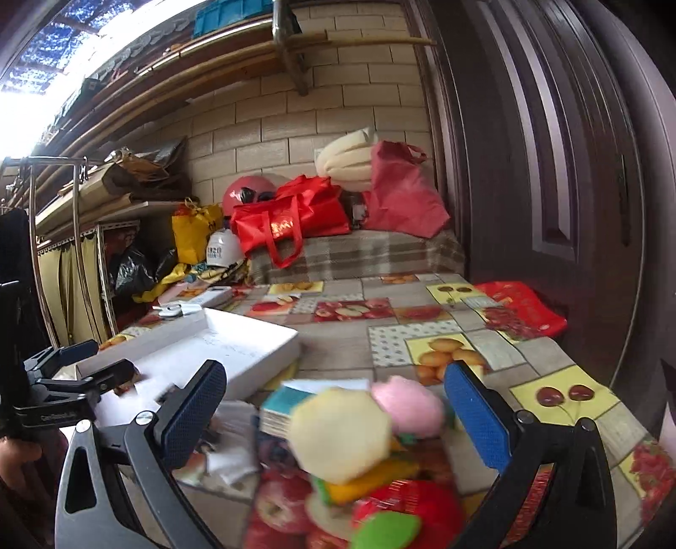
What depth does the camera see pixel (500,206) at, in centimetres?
72.5 cm
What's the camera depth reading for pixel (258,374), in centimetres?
29.9 cm
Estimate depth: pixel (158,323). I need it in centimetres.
51.0 cm
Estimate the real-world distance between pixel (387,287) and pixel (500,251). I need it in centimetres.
46.9 cm
